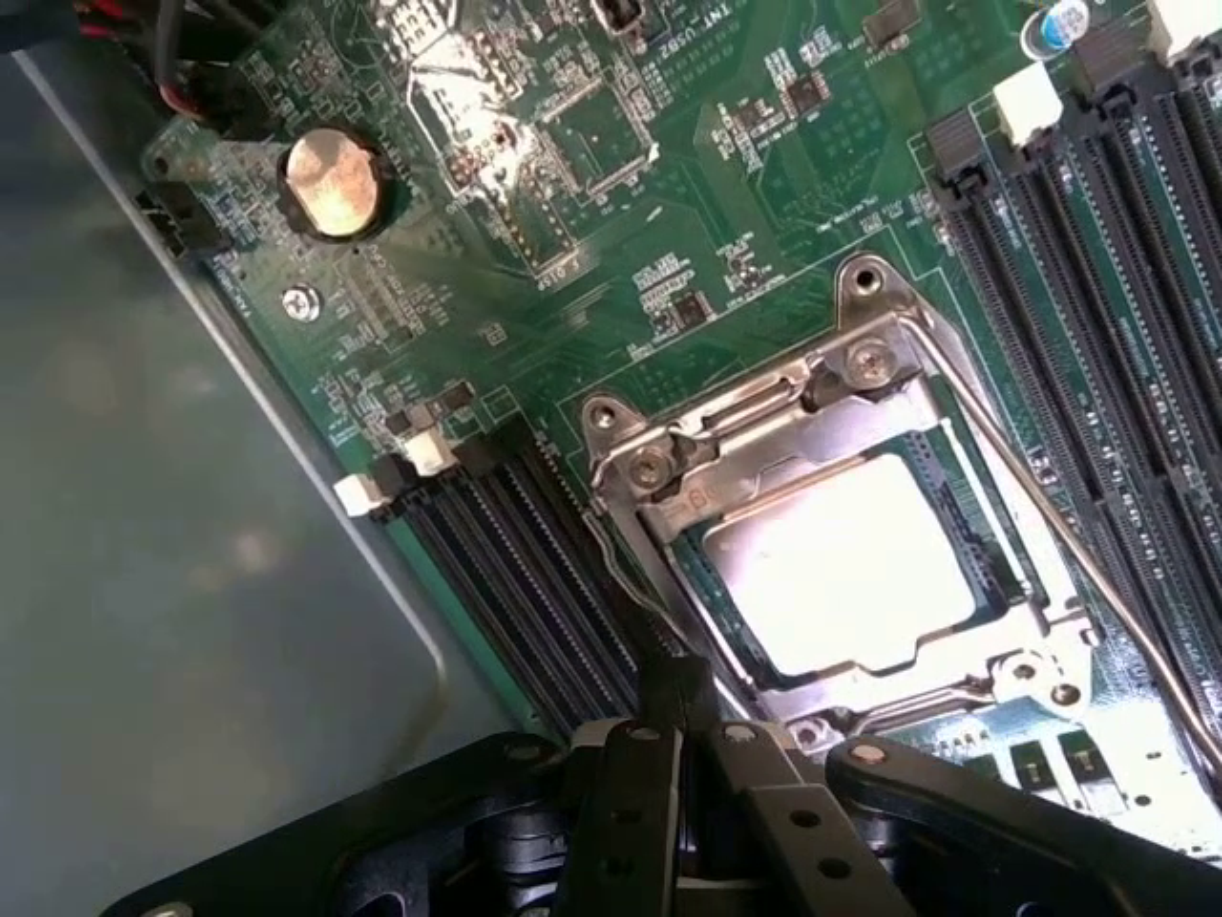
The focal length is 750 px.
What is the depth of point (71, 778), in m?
0.105
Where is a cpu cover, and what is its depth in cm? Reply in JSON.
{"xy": [669, 507], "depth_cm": 14.9}
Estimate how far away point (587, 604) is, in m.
0.168
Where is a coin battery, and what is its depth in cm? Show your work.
Location: (335, 180)
Edge pixels: (307, 132), (369, 231)
Size in pixels = sqrt((369 - 307)^2 + (231 - 132)^2) = 117 px
Actual size ≈ 2.1 cm
Depth = focal length * actual size / size in pixels = 750 * 2.1 / 117 = 13.5 cm
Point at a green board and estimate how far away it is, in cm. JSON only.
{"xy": [571, 285], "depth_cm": 14.5}
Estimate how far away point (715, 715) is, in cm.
12.5
